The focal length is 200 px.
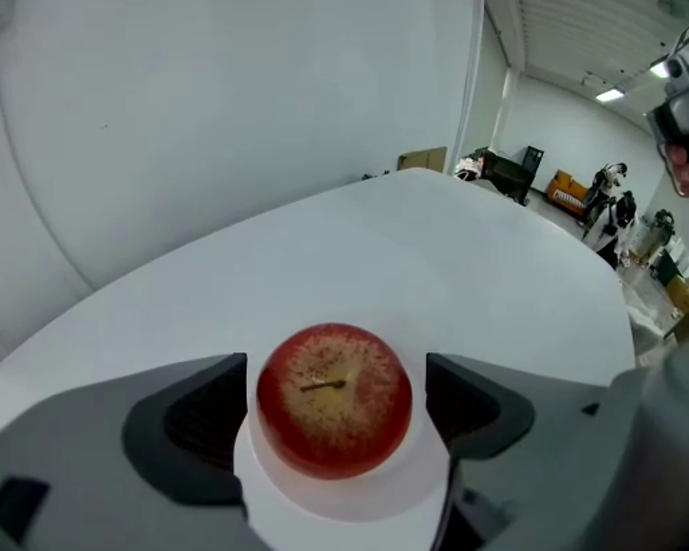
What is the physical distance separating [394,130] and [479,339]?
30.55 inches

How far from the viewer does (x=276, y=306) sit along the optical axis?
0.186 metres

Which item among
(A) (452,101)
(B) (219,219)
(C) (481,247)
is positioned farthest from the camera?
(A) (452,101)

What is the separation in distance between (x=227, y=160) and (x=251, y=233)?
20.2 cm

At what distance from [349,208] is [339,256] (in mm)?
114

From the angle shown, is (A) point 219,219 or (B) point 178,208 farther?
(A) point 219,219

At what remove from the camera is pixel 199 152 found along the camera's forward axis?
0.904 ft

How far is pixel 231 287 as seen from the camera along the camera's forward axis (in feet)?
0.652

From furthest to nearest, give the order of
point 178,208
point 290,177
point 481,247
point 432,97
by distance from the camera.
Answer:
point 432,97 > point 290,177 > point 178,208 > point 481,247

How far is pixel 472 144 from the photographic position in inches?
84.10

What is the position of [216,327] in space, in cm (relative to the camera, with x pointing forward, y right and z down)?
(16.8, -11.9, 5.0)

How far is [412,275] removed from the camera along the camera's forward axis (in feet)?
0.720

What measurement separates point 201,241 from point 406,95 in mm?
840

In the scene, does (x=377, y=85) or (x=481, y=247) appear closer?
(x=481, y=247)

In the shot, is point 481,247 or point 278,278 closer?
point 278,278

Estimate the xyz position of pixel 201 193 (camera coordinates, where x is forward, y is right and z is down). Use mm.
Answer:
(321, -274, -154)

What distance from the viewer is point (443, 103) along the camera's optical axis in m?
0.789

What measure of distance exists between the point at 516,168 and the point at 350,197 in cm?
186.2

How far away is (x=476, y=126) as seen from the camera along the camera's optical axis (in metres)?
1.924

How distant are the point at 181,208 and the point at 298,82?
1.175 feet

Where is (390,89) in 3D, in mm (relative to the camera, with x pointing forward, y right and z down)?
(515, 159, -621)

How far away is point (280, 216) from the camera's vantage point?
0.951 ft

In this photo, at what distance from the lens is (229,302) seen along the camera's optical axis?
18.7 centimetres
